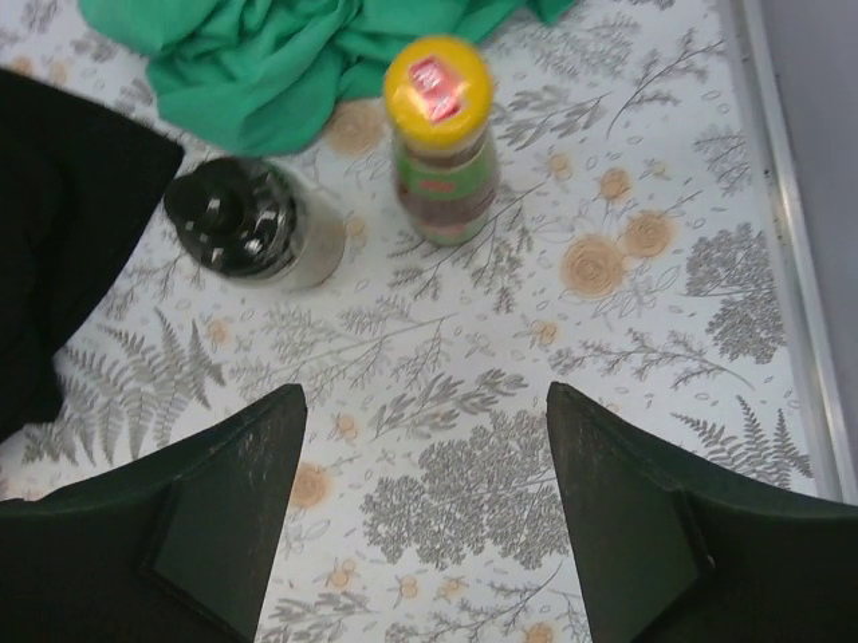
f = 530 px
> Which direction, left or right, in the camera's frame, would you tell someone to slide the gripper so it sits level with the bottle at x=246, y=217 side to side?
left
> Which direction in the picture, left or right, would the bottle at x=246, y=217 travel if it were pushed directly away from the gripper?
left
